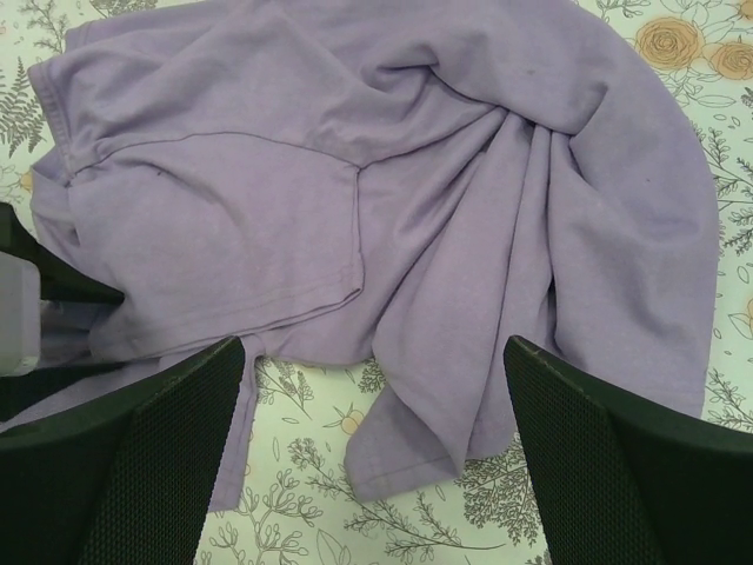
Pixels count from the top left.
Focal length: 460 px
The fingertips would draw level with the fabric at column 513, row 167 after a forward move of 143 millimetres.
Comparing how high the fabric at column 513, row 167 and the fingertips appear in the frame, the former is higher.
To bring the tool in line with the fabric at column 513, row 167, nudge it right.
